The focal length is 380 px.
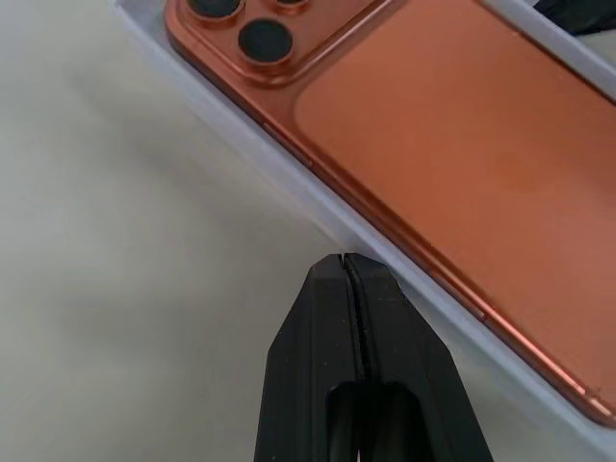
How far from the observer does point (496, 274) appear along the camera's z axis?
86mm

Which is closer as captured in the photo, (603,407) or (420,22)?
(603,407)

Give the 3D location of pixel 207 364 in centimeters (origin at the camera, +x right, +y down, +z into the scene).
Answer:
(-2.5, 3.3, 9.4)

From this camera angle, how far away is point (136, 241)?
104 mm

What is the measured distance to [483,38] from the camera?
10.6 cm

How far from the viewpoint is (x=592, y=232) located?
0.300 ft

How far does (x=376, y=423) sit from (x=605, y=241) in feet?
0.246

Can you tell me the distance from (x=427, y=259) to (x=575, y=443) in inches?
1.88

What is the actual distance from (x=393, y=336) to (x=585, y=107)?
0.092 m

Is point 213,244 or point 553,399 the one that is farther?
point 213,244

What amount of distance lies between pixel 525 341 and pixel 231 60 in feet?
0.308

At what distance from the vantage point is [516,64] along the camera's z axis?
0.346 feet

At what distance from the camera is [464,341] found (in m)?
0.085

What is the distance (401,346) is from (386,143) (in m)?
0.051

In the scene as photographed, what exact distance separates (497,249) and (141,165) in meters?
0.098

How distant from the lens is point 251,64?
9.2 cm

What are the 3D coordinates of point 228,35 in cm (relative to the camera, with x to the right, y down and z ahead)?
(-2.0, -4.9, 9.3)

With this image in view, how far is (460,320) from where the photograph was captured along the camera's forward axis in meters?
0.083

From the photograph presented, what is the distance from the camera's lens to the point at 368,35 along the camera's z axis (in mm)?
101

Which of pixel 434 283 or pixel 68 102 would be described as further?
pixel 68 102

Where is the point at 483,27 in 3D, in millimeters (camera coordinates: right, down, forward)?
(50, -58, 106)
